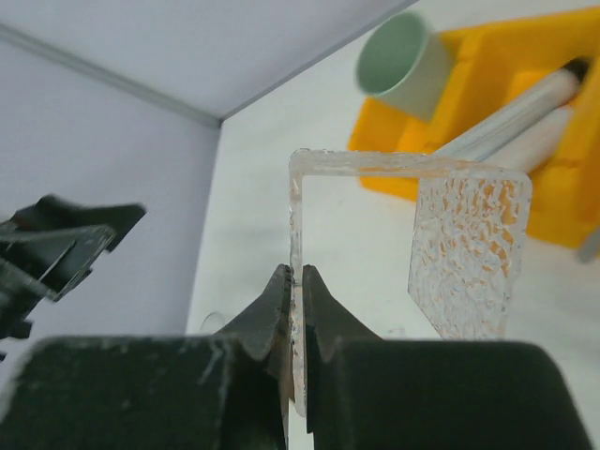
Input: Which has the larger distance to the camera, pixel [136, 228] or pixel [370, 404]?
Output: Pixel [136, 228].
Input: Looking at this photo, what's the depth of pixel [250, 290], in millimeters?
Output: 698 millimetres.
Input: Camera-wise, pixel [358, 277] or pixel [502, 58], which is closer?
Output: Pixel [502, 58].
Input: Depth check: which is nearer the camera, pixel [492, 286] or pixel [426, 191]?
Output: Pixel [492, 286].
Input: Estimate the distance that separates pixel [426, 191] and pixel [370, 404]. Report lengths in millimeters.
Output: 192 millimetres.
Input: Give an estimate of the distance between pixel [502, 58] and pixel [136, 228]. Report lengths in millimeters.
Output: 836 millimetres.
